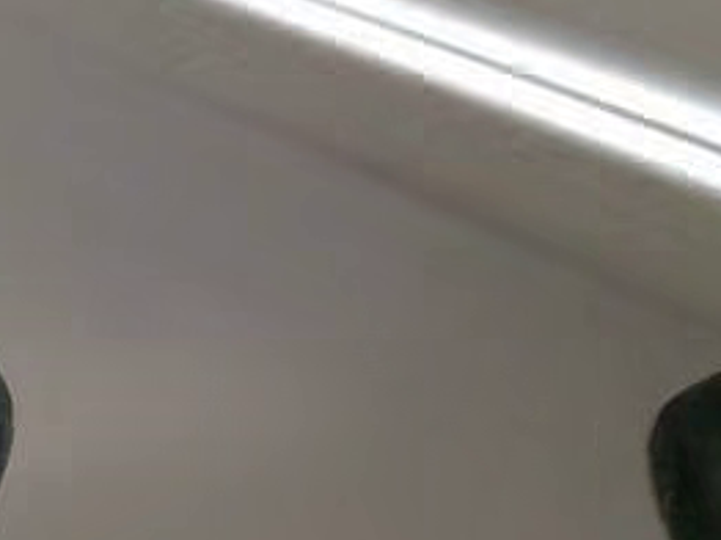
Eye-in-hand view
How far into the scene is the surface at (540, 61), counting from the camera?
95 millimetres

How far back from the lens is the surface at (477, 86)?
87 millimetres

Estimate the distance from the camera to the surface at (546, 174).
85 millimetres

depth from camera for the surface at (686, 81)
92 millimetres

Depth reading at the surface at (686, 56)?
92 millimetres

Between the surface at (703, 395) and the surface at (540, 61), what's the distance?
30 millimetres

